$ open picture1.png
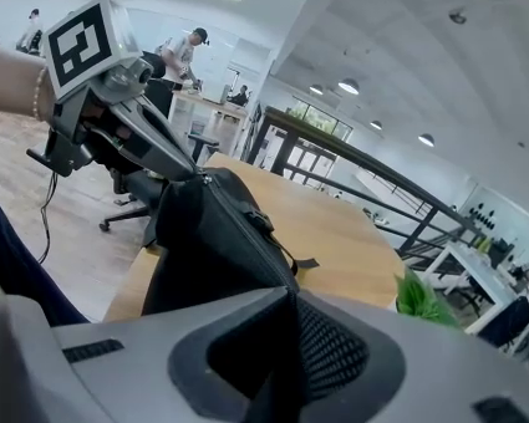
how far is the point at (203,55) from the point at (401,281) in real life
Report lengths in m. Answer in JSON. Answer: {"result_m": 5.52}
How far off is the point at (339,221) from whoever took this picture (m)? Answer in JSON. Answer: {"result_m": 0.68}
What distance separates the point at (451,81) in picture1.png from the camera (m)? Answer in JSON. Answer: {"result_m": 2.21}
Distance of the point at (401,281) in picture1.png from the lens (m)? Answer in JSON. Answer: {"result_m": 0.26}
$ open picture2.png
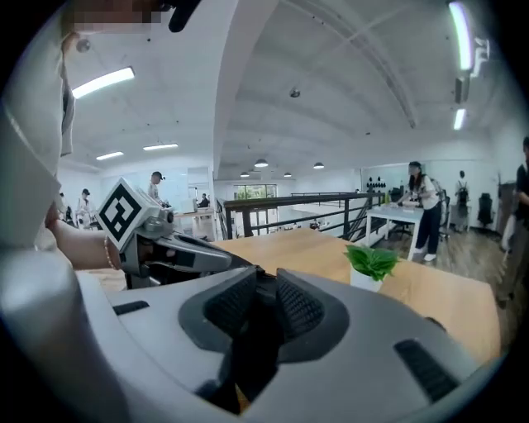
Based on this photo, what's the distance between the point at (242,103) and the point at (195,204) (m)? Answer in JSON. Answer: {"result_m": 2.88}
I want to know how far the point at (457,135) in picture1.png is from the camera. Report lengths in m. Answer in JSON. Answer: {"result_m": 3.40}
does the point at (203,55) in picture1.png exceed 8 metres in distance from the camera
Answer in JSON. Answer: {"result": false}
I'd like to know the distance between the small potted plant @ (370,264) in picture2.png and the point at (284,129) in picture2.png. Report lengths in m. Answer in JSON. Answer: {"result_m": 4.92}
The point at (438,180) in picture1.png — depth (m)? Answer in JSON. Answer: {"result_m": 4.08}
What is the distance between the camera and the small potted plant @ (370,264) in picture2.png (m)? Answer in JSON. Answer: {"result_m": 0.25}
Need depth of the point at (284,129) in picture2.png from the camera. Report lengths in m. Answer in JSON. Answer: {"result_m": 4.12}
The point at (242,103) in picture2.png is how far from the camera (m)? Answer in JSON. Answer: {"result_m": 2.75}
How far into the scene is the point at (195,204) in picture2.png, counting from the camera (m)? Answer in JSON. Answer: {"result_m": 2.36}
